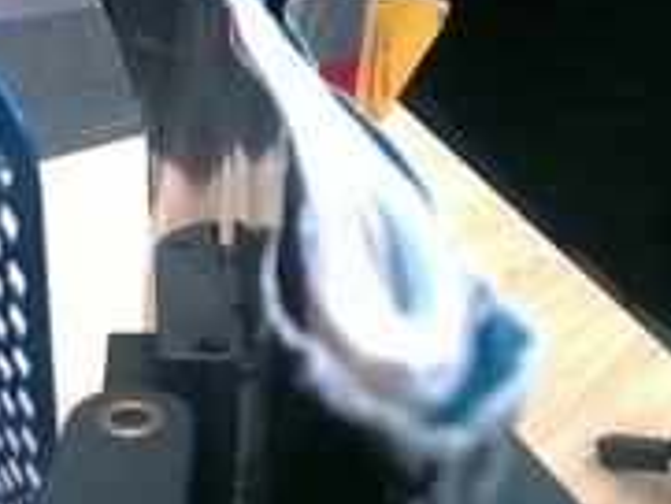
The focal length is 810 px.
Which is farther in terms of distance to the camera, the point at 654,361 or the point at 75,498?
the point at 654,361

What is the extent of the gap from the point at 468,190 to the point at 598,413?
0.22 metres

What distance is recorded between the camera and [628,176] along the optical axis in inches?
56.09

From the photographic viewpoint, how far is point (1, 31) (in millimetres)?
1619

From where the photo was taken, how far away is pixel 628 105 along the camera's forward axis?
1.40m

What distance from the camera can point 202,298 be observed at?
0.307 feet

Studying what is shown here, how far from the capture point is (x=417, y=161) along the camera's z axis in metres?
0.74

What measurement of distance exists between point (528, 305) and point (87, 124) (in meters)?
1.11

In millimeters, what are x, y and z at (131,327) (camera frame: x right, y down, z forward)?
(-132, 49, 508)

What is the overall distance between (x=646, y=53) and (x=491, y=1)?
1.049 feet

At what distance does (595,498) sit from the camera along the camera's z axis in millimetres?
566

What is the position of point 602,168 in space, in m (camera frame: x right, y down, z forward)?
(0.426, -0.139, 1.456)

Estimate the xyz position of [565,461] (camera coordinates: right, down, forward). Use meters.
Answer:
(0.146, 0.138, 0.578)

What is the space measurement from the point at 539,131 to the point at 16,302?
1.38 meters

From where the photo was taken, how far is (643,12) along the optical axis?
4.408ft

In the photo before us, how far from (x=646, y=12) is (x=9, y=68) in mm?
1142

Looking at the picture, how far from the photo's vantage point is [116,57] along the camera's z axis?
170.6 cm

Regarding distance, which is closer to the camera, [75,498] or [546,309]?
[75,498]

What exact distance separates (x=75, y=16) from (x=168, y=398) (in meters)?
1.85

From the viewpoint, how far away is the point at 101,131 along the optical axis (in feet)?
5.02
